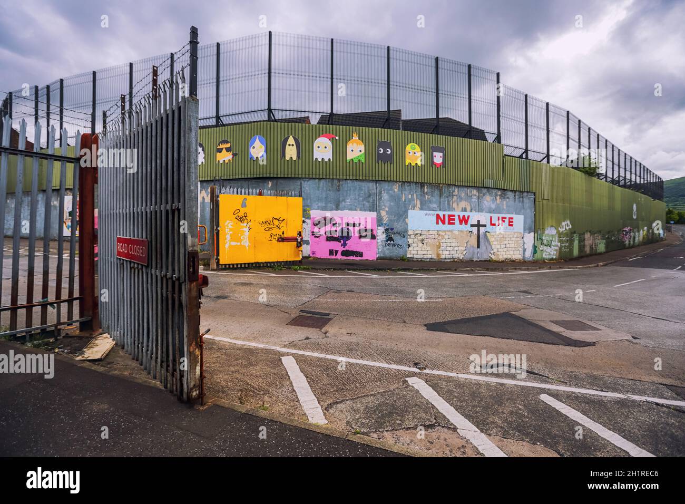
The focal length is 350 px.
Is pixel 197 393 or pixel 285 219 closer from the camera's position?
pixel 197 393

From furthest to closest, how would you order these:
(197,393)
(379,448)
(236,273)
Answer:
1. (236,273)
2. (197,393)
3. (379,448)

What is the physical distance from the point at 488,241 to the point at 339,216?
975 cm

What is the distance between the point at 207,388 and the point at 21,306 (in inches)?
119

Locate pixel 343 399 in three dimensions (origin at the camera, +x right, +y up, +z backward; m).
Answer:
(0.01, -1.62, -3.90)

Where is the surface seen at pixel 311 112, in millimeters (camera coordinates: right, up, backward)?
(-1725, 7669, -19484)

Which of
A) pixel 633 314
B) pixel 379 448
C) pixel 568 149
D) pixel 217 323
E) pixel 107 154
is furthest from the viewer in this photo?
pixel 568 149

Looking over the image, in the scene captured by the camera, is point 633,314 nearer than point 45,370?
No

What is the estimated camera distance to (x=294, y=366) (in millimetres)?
4820

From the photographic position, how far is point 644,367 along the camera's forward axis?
207 inches

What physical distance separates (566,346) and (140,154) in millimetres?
7164

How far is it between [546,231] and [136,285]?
2614cm

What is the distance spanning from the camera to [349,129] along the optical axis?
64.0ft

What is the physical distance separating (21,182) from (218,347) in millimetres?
3711

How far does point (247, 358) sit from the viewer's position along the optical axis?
5.05m

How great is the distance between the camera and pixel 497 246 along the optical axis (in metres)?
22.2

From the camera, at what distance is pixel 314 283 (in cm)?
1194

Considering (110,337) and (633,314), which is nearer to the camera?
(110,337)

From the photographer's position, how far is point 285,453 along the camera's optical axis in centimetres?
268

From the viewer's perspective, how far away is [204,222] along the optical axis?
18.5 meters

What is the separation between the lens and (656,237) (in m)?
48.1

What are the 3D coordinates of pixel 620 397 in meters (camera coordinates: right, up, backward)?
(3.31, -1.73, -4.21)

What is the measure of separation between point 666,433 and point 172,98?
5819 mm
